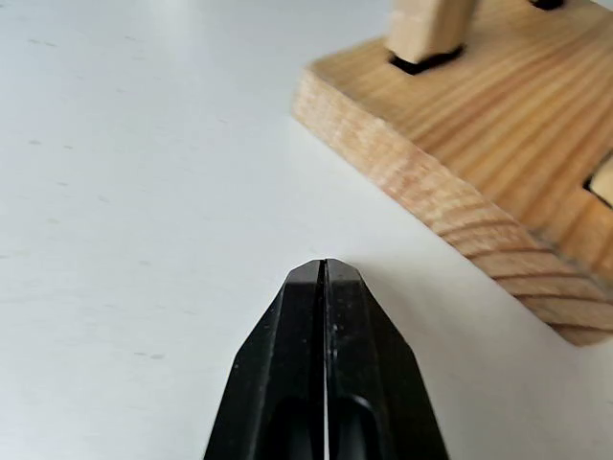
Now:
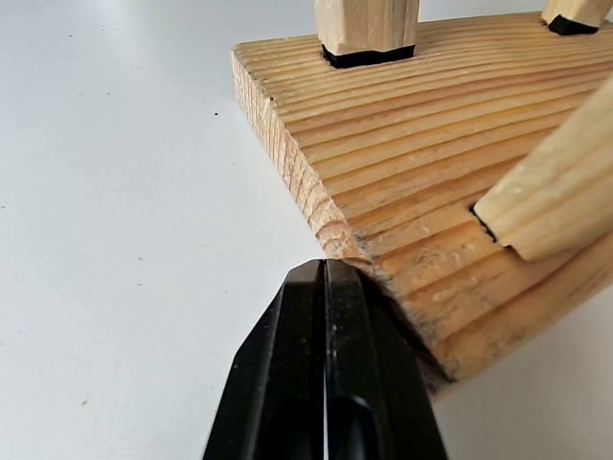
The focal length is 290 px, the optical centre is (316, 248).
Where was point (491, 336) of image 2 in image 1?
out of view
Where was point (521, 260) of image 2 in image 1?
out of view
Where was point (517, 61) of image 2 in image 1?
out of view
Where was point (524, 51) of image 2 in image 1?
out of view
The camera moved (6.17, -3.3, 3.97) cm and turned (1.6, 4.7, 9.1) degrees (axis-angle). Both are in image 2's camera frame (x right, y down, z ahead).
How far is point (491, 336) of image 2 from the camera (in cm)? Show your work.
In image 1: out of view, so can't triangulate
Depth ≈ 7.5 cm
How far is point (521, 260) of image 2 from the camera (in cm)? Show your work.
In image 1: out of view, so can't triangulate
Depth ≈ 8.3 cm
